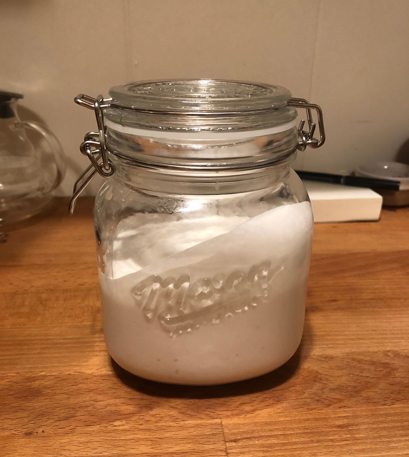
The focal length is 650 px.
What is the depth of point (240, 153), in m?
0.33
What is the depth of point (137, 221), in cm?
34.3
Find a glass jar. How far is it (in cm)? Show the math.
Pixel: (201, 226)
Edge pixels: (194, 80), (208, 384)
Size in pixels = sqrt((208 - 194)**2 + (384 - 80)**2) = 304 px
Actual size ~ 15.7 cm
Depth = focal length * actual size / size in pixels = 650 * 15.7 / 304 = 33.6 cm
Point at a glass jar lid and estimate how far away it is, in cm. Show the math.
Pixel: (199, 105)
Edge pixels: (105, 109), (292, 107)
Size in pixels = sqrt((292 - 105)**2 + (109 - 107)**2) = 187 px
Actual size ~ 9.4 cm
Depth = focal length * actual size / size in pixels = 650 * 9.4 / 187 = 32.7 cm
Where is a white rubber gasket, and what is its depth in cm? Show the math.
Pixel: (197, 134)
Edge pixels: (104, 123), (294, 125)
Size in pixels = sqrt((294 - 104)**2 + (125 - 123)**2) = 190 px
Actual size ~ 9.5 cm
Depth = focal length * actual size / size in pixels = 650 * 9.5 / 190 = 32.5 cm
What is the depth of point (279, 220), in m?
0.34
